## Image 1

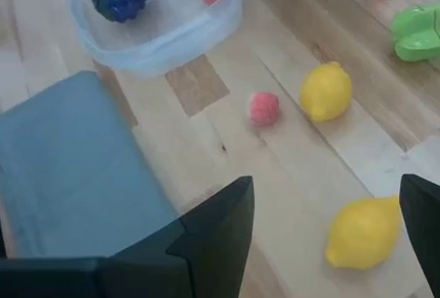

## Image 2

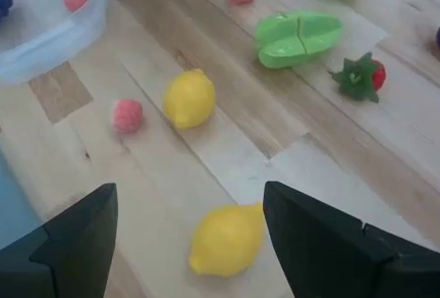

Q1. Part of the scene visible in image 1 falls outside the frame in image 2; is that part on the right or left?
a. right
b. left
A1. b

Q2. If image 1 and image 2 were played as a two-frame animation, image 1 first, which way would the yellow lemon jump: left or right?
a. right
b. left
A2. b

